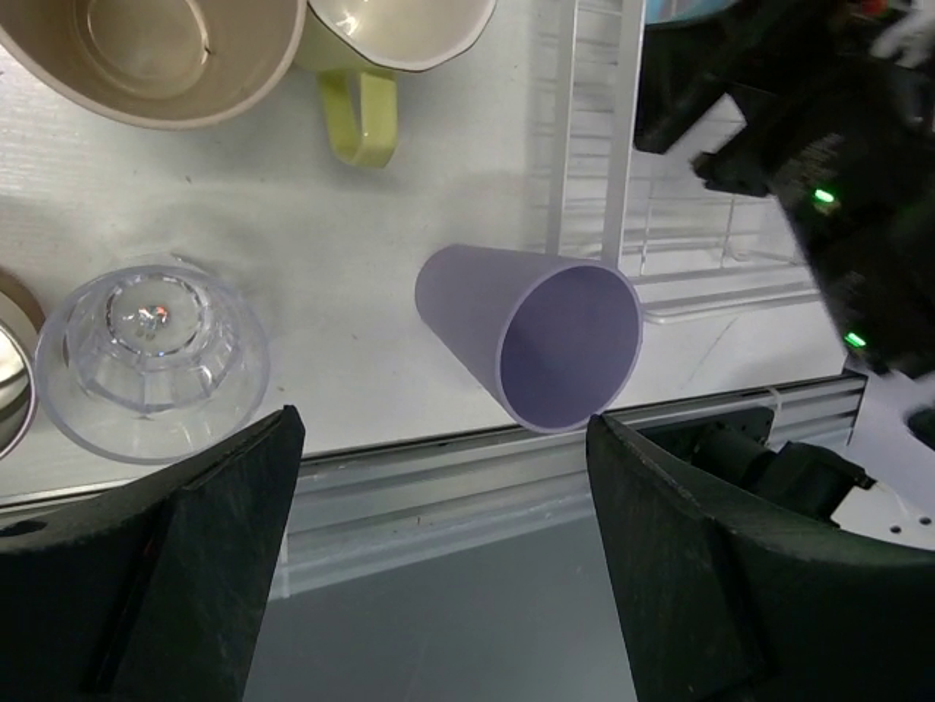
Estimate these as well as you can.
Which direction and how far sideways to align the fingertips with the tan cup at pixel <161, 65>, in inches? Left: 5.5 in
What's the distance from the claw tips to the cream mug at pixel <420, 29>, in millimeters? About 181 mm
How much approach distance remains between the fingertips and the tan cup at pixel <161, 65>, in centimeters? About 19.2 cm
